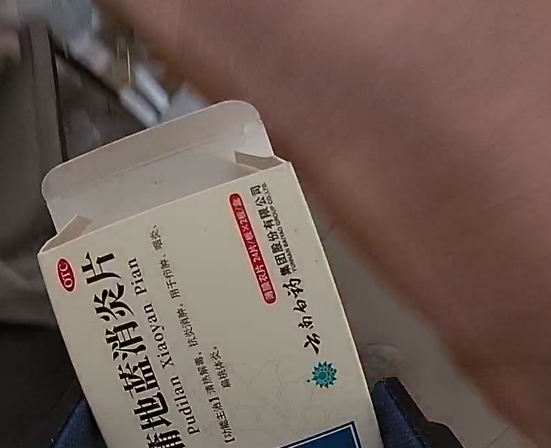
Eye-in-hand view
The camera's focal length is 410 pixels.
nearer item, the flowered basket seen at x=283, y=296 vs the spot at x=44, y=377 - Not in this picture
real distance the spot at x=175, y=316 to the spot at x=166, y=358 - 1.1cm
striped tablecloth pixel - Not in view
